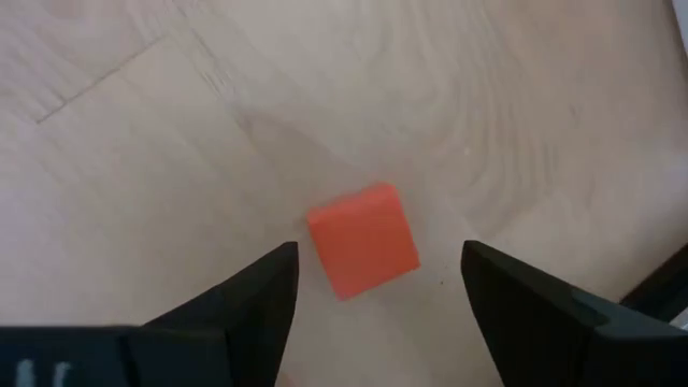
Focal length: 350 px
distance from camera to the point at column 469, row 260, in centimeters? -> 10.1 centimeters
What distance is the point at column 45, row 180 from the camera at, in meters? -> 0.099 meters
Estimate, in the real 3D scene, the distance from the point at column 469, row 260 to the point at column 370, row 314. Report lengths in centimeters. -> 4.7 centimeters
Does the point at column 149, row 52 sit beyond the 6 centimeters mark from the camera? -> Yes
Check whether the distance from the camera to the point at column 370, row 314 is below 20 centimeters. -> Yes
